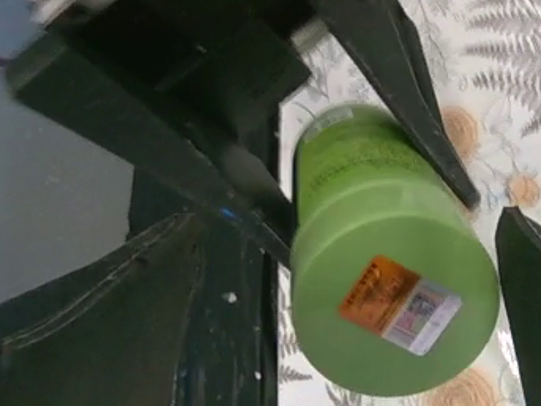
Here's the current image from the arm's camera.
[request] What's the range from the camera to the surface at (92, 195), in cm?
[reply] Depth: 50.7cm.
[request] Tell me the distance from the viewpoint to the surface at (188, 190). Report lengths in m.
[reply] Maybe 0.192m.
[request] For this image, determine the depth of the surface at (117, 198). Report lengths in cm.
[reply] Looks like 49.0cm.
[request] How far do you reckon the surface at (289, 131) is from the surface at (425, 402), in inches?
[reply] Roughly 7.5in in a straight line.
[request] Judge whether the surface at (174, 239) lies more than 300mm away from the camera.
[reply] No.
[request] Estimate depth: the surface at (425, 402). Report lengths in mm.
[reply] 323mm from the camera.
